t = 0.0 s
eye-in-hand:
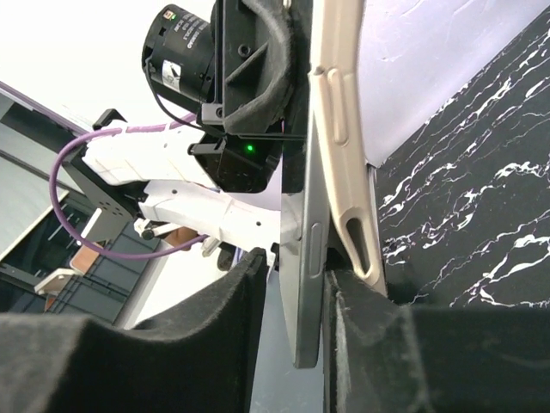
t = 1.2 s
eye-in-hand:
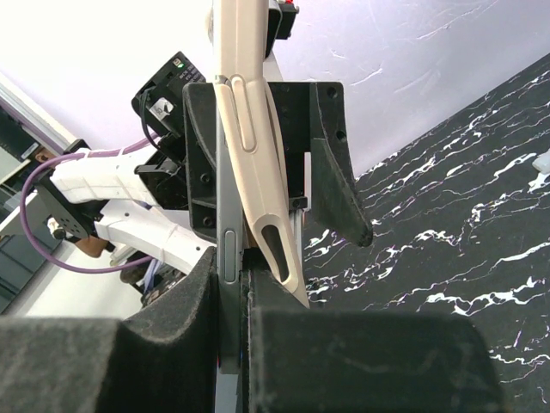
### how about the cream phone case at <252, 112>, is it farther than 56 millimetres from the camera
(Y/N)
Y

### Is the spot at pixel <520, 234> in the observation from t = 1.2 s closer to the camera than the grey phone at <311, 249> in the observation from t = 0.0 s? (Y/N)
N

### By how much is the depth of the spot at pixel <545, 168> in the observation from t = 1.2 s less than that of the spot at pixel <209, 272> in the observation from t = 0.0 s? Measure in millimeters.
2211 millimetres

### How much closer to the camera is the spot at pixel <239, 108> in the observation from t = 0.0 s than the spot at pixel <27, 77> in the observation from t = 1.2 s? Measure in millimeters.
505 millimetres

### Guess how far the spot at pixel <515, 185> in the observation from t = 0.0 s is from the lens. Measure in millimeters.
approx. 386 millimetres

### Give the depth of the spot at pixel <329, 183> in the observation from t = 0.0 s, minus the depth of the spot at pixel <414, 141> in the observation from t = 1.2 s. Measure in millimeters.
-605 millimetres

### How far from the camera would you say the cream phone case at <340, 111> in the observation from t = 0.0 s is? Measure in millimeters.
approx. 93 millimetres

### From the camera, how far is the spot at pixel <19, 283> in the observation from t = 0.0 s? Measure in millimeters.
approx. 2478 millimetres

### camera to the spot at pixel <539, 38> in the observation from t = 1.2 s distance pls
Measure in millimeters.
approx. 636 millimetres

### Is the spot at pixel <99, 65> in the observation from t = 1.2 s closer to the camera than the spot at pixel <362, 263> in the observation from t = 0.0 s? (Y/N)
N

